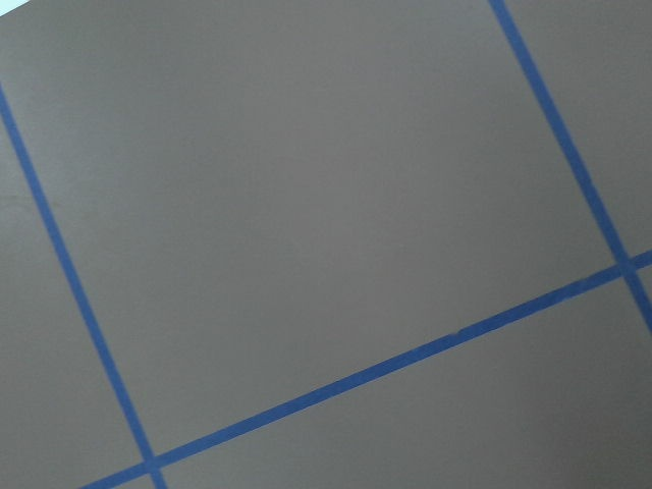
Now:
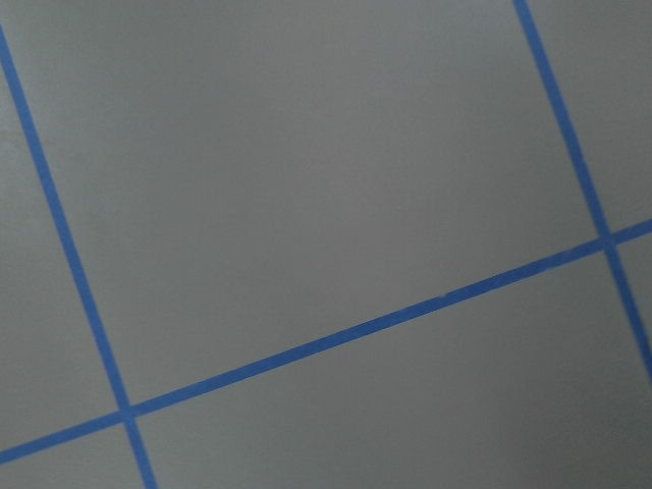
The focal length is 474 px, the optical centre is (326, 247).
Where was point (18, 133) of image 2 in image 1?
[28, 197]
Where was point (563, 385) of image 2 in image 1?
[588, 418]
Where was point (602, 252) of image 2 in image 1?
[621, 278]
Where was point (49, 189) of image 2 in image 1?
[61, 250]
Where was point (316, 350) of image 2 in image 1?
[331, 394]
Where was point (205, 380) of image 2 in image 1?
[223, 428]
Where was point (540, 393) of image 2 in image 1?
[564, 428]
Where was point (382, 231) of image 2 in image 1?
[389, 271]
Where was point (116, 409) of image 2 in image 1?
[141, 460]
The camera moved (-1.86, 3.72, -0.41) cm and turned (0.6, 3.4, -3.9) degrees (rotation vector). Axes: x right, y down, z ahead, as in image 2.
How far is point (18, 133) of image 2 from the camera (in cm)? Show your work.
Match in image 1: (28, 197)
Lens distortion: small
Without the rotation = (28, 197) rotated by (-0.6, -3.4, 3.9) degrees = (-8, 178)
Parallax in y = 178 - 133 = 45 px
Pixels from centre = 178 - 247 = -69 px
Depth = (focal length * move down - pixels from centre * move ahead) / parallax = (474 * 3.72 - (-69) * (-0.41)) / 45 = (1763.28 - 28.29) / 45 = 1734.99 / 45 = 38.6 cm
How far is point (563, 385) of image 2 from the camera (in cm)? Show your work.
Match in image 1: (588, 418)
Lens distortion: small
Without the rotation = (588, 418) rotated by (-0.6, -3.4, 3.9) degrees = (541, 435)
Parallax in y = 435 - 385 = 50 px
Pixels from centre = 435 - 247 = 188 px
Depth = (focal length * move down - pixels from centre * move ahead) / parallax = (474 * 3.72 - 188 * (-0.41)) / 50 = (1763.28 - (-77.08)) / 50 = 1840.36 / 50 = 36.8 cm
